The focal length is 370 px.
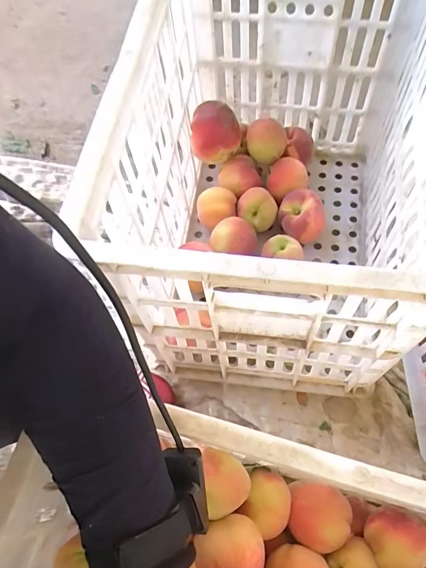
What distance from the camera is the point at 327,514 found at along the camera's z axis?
0.363m

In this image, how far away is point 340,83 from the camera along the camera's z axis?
0.685 meters

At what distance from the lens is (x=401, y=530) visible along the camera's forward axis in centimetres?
33.7

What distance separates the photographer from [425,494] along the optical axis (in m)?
0.232

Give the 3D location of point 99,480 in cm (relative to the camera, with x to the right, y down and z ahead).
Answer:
(-6.6, 11.5, 20.0)

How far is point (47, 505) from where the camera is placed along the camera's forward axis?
0.952 ft

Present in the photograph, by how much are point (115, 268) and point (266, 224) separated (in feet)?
1.257

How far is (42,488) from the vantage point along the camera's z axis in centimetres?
28.4

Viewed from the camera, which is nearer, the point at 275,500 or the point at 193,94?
the point at 275,500

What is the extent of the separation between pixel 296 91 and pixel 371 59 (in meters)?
0.123

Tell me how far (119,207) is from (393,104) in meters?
0.472

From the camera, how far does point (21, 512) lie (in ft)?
0.848

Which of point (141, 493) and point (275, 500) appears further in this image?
point (275, 500)

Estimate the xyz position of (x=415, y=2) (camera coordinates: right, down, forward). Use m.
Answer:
(0.278, -0.365, 0.577)

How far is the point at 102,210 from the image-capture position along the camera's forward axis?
384 millimetres

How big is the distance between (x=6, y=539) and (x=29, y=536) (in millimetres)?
33

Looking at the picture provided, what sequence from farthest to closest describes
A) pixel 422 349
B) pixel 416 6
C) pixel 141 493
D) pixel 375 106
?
pixel 375 106, pixel 416 6, pixel 422 349, pixel 141 493

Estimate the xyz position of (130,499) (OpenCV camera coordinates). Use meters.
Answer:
(-0.049, 0.129, 0.202)

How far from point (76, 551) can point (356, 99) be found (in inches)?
30.30

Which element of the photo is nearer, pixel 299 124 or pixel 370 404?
pixel 370 404

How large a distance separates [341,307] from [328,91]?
1.635ft

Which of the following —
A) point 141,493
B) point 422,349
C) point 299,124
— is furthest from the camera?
point 299,124

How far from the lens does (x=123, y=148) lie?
0.417 meters
